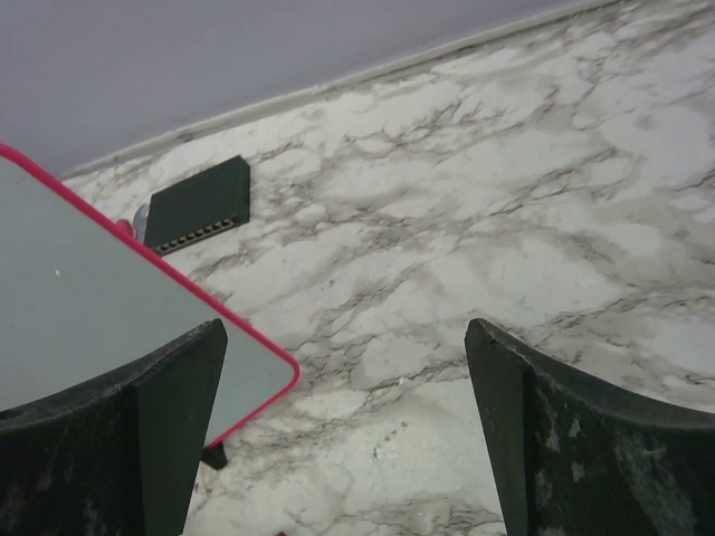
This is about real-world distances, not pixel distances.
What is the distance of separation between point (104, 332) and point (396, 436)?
245 mm

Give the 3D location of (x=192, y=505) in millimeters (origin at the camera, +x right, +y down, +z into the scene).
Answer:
(-165, 229, 424)

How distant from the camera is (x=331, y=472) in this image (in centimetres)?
38.3

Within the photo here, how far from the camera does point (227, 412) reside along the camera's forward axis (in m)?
0.405

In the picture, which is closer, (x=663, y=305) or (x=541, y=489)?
(x=541, y=489)

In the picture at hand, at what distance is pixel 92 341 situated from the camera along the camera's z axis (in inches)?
12.59

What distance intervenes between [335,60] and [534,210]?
365 mm

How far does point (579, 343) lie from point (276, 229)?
35.4cm

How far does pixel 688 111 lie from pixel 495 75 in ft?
0.647

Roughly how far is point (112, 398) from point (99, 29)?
681mm

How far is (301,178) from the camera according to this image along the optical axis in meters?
0.559

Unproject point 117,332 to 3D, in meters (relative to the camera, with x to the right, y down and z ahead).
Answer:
(-0.180, 0.045, 0.322)

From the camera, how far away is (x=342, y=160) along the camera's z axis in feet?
1.783

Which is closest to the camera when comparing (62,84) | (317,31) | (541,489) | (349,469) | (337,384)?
(541,489)

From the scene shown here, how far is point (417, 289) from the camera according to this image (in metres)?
0.424

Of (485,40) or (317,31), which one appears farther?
(317,31)

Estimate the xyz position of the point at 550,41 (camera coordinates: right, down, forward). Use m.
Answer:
(0.214, -0.259, 0.489)

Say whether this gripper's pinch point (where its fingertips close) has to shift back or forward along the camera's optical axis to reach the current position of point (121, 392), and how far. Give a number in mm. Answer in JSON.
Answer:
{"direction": "back", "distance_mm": 63}

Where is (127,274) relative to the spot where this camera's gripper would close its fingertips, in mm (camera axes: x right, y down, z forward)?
(-155, -17, 151)

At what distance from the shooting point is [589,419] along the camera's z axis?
6.9 centimetres

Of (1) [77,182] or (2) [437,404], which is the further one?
(1) [77,182]

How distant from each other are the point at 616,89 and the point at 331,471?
45.5 cm

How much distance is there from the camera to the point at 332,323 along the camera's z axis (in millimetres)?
448

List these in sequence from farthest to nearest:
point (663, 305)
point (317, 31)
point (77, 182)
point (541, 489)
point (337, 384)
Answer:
1. point (77, 182)
2. point (317, 31)
3. point (337, 384)
4. point (663, 305)
5. point (541, 489)

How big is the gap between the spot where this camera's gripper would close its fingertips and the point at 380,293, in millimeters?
292

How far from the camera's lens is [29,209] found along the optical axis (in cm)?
25.6

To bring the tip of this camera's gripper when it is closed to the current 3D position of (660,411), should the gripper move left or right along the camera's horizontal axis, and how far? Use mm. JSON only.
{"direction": "right", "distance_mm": 56}
